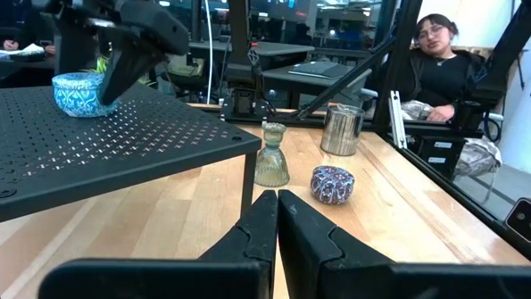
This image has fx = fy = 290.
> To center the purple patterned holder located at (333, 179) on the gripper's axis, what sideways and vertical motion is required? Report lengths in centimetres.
11.2 centimetres right and 12.4 centimetres down.
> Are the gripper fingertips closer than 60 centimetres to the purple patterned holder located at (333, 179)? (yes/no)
Yes.
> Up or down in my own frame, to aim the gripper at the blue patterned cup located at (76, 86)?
Up.
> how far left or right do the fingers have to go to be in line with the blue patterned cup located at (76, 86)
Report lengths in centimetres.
17.9 centimetres left.
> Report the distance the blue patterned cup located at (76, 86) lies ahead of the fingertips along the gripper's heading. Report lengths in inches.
7.4 inches.
